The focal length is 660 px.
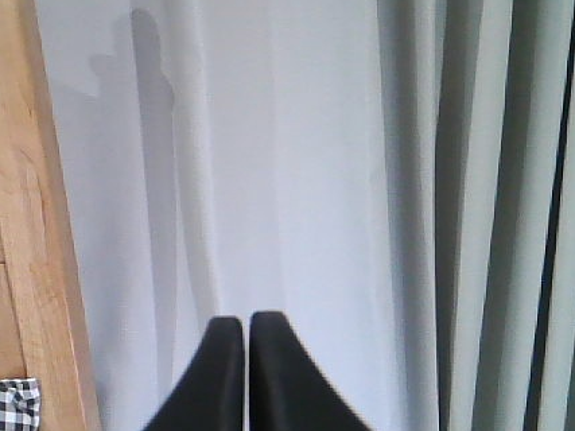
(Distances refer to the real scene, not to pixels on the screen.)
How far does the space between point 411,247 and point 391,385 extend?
0.639 feet

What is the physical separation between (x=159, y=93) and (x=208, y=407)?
756mm

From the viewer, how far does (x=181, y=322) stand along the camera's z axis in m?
0.875

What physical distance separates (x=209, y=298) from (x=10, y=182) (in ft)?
0.883

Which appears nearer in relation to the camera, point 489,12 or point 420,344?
point 489,12

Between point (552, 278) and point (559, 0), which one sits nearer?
point (559, 0)

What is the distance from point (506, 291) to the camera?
1.037m

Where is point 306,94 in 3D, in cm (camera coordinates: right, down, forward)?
(2.3, -14.7, 81.4)

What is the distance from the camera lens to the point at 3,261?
0.724 meters

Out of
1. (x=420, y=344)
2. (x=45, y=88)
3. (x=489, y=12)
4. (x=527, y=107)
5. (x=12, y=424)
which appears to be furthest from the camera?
(x=420, y=344)

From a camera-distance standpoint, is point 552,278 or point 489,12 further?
point 552,278

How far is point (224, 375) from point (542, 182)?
3.058 ft

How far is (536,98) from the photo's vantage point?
920mm

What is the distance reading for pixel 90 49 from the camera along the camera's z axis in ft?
2.591

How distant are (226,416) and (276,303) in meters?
0.796

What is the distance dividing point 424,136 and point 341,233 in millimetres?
177

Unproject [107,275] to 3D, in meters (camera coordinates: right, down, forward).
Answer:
(-0.235, 0.079, 0.865)

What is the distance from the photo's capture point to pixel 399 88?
2.932ft

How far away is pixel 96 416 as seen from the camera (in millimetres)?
828

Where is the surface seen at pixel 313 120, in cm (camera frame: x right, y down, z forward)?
(3.2, -11.7, 82.2)

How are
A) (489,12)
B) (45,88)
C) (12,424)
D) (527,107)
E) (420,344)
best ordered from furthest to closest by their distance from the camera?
(420,344) > (527,107) > (489,12) > (12,424) > (45,88)

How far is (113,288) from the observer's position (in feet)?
2.853

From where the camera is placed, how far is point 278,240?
86.1 cm
